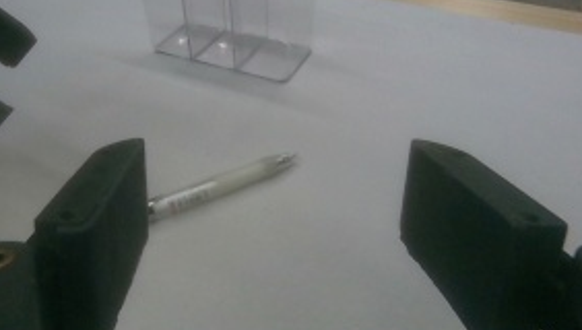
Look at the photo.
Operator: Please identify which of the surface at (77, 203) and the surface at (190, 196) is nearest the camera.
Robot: The surface at (77, 203).
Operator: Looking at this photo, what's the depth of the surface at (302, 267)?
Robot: 22.7 cm.
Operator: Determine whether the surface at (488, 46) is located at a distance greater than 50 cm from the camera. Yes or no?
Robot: No.
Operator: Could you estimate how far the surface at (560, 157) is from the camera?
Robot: 29.1 cm.
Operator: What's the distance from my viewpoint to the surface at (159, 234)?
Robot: 23.7 cm.
